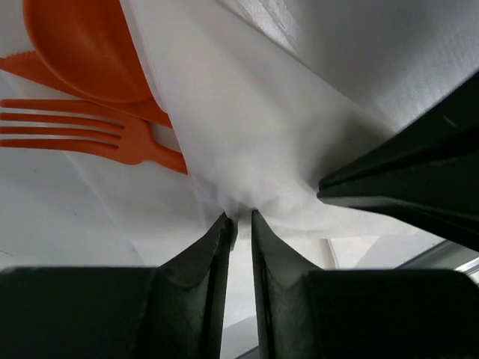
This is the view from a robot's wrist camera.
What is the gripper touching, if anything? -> The dark gripper fingers are touching a thin, soft-looking white material.
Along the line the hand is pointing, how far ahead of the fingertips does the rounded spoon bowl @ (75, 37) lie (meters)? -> 0.005
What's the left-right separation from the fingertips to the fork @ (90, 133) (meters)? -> left by 0.052
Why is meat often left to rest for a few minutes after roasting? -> Resting helps the meat keep more of its juices when it is cut.
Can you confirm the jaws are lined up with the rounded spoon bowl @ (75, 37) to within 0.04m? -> No.
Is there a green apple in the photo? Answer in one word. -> No
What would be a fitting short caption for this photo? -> Gripper pinching white material beside orange cutlery
